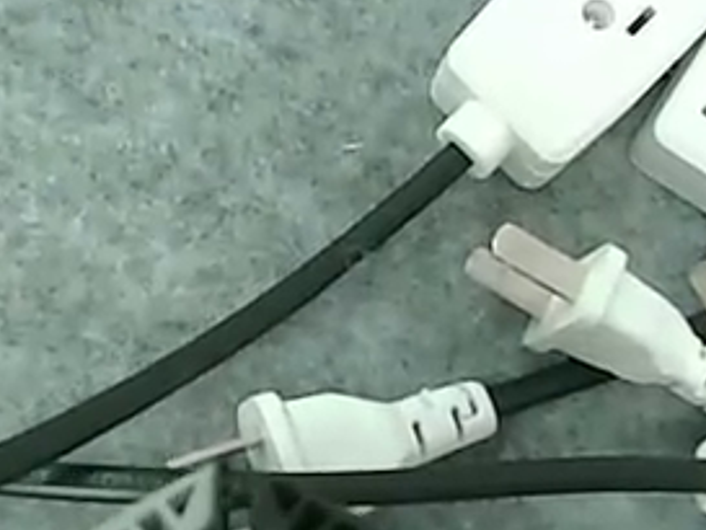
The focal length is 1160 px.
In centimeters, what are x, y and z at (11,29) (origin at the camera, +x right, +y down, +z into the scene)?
(-5.6, -3.8, 19.4)

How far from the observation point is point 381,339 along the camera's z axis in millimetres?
193

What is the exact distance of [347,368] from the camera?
19.0cm

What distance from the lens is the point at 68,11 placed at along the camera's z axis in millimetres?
198

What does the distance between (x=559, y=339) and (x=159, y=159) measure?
0.07 metres

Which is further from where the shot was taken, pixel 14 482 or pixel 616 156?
pixel 616 156

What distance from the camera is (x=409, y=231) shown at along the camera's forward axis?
0.20 metres

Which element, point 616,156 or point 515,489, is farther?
point 616,156

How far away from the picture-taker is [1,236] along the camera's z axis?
0.593 ft

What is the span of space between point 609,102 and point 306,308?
6.2 centimetres

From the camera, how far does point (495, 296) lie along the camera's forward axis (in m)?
0.20

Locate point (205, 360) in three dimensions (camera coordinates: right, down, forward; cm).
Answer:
(-2.2, 1.4, 17.4)

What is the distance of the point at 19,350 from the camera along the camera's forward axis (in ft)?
0.58

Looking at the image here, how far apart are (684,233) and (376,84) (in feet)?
0.21

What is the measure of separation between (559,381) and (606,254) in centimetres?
2.5

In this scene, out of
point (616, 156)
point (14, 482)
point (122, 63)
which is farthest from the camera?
point (616, 156)

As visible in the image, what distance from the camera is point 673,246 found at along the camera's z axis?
0.22 metres

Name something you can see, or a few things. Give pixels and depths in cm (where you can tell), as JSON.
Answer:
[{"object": "small white plug", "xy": [347, 433], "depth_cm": 17.3}, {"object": "three-hole socket", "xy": [596, 16], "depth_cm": 20.4}, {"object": "thick cable", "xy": [96, 414]}, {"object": "two-prong plug", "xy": [598, 303], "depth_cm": 18.0}]
